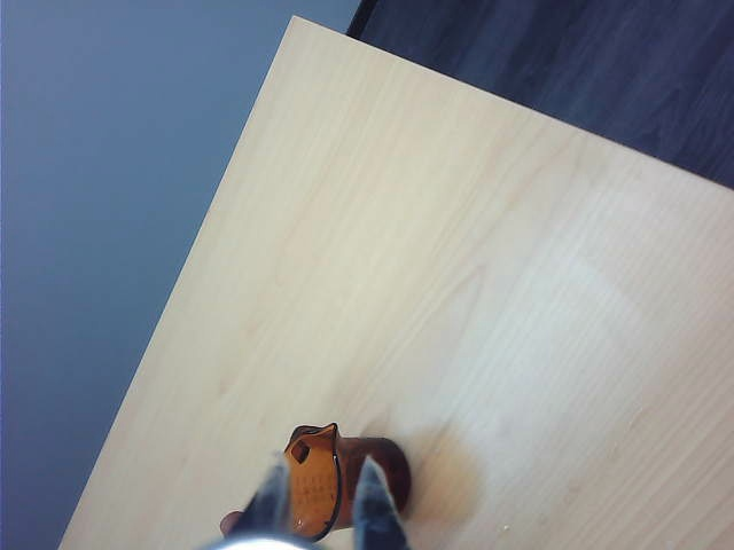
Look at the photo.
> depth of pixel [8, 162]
about 141.5 cm
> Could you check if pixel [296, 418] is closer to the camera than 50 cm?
yes
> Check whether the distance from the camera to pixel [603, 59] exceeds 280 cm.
no
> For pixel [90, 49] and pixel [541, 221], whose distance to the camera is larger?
pixel [90, 49]
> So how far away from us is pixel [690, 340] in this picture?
about 22.7 cm
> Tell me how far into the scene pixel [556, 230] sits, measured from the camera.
about 28.4 cm
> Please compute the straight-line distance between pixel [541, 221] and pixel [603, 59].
about 105.8 cm
